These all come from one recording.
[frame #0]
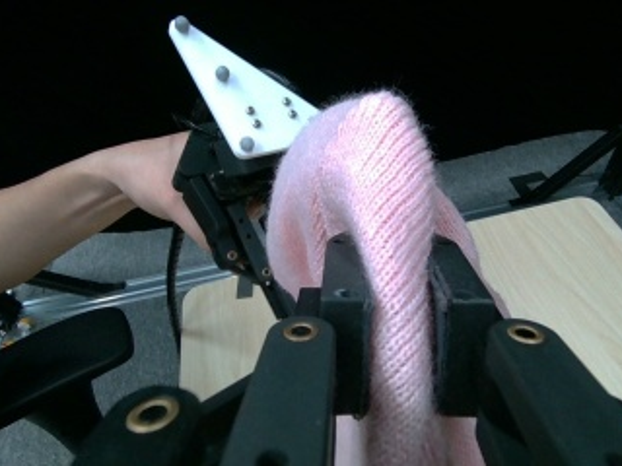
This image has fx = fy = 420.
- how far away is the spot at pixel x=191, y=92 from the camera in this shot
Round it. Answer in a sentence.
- The z-distance from the camera to the spot at pixel x=191, y=92 is 37 in.
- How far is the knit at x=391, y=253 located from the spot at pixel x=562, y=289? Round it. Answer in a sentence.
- The real-world distance between the knit at x=391, y=253 and the spot at pixel x=562, y=289 is approximately 20 in.
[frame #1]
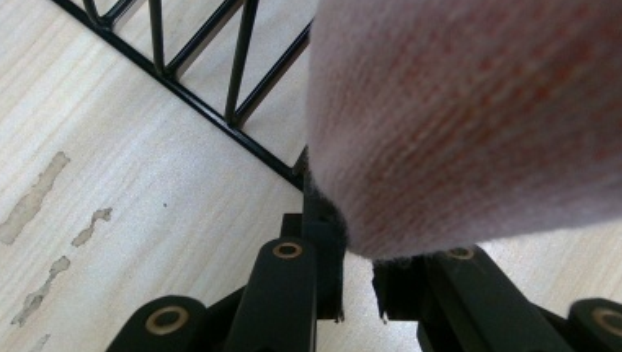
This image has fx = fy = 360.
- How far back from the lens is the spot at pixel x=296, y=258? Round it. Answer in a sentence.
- Seen from the camera, the spot at pixel x=296, y=258 lies at a depth of 3 in.
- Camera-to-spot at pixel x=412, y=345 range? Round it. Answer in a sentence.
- The distance between the lens and the spot at pixel x=412, y=345 is 5 in.
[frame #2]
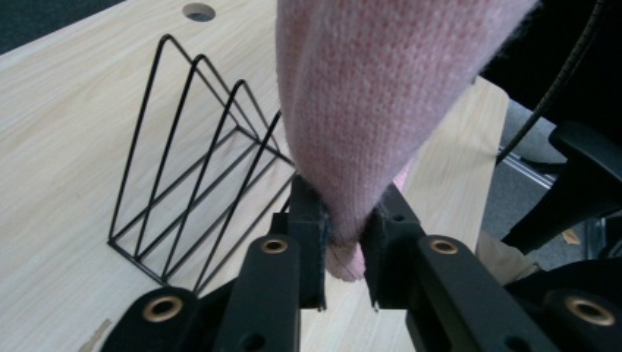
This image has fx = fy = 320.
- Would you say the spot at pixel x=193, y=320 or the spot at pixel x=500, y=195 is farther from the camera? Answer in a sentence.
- From the camera's viewpoint, the farther of the spot at pixel x=193, y=320 and the spot at pixel x=500, y=195 is the spot at pixel x=500, y=195.
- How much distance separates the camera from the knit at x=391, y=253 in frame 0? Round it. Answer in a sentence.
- Along the camera's viewing axis, the knit at x=391, y=253 in frame 0 is 3 in out.
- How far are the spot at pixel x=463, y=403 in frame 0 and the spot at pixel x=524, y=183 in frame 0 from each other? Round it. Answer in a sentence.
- As the crow flies, the spot at pixel x=463, y=403 in frame 0 to the spot at pixel x=524, y=183 in frame 0 is 62 in.
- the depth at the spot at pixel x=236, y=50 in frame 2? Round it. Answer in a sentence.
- The estimated depth of the spot at pixel x=236, y=50 in frame 2 from the camera is 19 in.
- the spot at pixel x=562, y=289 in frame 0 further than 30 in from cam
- No.
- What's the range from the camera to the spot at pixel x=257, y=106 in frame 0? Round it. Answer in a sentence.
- Seen from the camera, the spot at pixel x=257, y=106 in frame 0 lies at a depth of 8 in.
